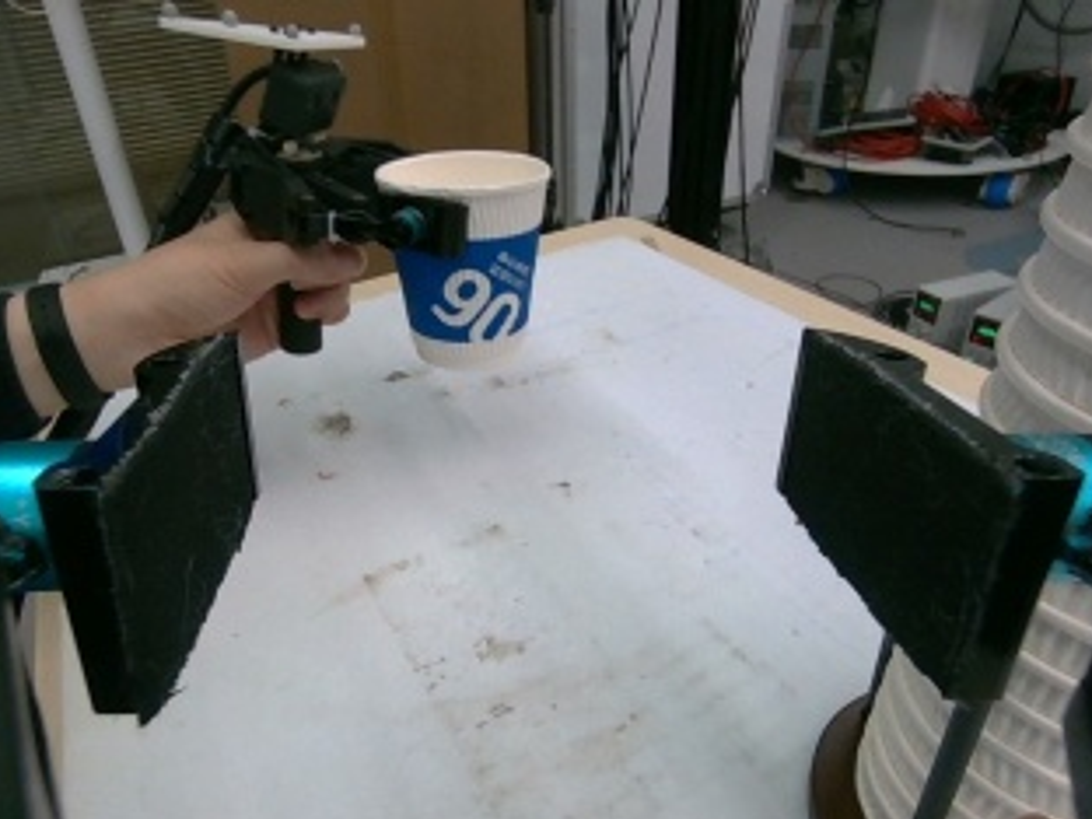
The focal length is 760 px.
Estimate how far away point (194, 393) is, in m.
0.090
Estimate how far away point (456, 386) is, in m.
0.514
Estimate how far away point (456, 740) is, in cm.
29.0
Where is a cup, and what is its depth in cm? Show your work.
Position in the image: (467, 292)
Endpoints: (397, 259), (533, 259)
Span in pixels = 533 − 397 = 136 px
Physical span ≈ 6.3 cm
Distance from the camera = focal length × physical span ÷ span in pixels = 760 × 6.3 ÷ 136 = 35.2 cm
